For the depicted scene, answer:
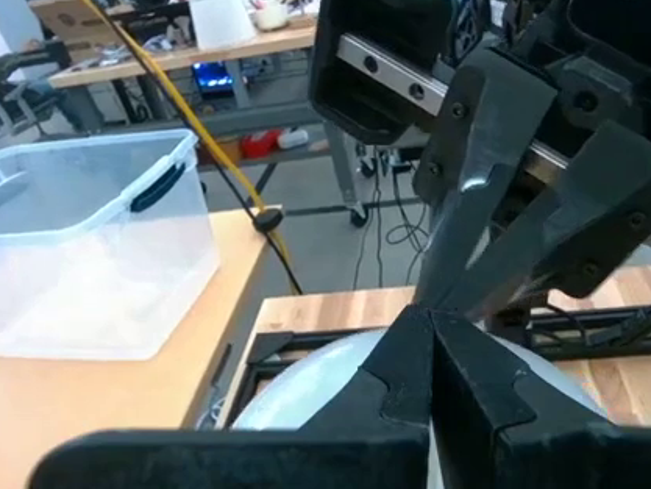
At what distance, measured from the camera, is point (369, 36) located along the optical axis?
0.626ft

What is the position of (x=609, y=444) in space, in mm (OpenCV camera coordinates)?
(21, 15, 35)

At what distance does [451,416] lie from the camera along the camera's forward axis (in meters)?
0.080

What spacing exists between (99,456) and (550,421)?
0.155 ft

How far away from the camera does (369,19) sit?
18.7 cm

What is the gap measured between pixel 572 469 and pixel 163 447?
0.033 metres

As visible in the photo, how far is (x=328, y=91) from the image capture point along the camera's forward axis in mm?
208

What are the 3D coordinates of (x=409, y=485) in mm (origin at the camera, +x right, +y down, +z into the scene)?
(6, 17, 36)

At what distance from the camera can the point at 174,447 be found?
0.036 meters

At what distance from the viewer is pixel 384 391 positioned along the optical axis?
2.65 inches

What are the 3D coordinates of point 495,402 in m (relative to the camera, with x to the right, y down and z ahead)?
(0.022, 0.020, 0.063)

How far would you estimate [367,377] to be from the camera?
0.237 feet

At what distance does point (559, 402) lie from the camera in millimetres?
63

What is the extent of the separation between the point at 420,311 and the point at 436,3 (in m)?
0.125

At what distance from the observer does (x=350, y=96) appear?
20.7 cm
